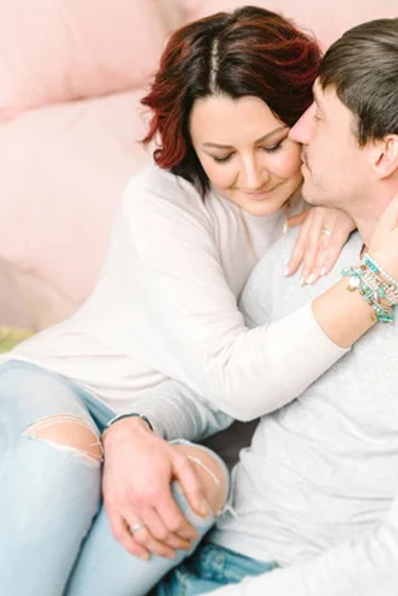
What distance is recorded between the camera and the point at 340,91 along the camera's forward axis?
1.35 m

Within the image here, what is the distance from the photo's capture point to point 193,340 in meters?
1.44

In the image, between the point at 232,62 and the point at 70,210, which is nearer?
the point at 232,62

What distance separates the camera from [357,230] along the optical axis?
1504 millimetres

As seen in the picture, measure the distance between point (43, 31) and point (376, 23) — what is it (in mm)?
1281

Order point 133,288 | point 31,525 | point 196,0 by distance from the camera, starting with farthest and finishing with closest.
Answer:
point 196,0
point 133,288
point 31,525

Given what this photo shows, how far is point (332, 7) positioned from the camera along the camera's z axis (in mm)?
2809

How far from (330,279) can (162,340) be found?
0.84 ft

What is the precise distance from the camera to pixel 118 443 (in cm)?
140

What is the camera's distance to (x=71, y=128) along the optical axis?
7.69 feet

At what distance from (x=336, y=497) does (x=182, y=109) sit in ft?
1.83

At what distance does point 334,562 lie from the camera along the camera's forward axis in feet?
4.31

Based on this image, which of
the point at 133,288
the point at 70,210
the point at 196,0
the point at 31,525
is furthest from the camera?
the point at 196,0

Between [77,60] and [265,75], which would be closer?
[265,75]

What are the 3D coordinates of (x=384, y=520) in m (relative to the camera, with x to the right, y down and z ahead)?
(0.23, 0.27, 1.32)

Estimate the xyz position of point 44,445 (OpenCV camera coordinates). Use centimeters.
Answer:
(-19, 18, 137)

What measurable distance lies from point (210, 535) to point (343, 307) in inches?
15.3

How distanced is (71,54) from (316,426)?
136 centimetres

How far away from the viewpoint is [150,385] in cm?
157

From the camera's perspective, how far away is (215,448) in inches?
68.3

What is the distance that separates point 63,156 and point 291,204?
0.76 m

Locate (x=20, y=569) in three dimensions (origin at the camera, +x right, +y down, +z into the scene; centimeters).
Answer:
(-21, 32, 129)
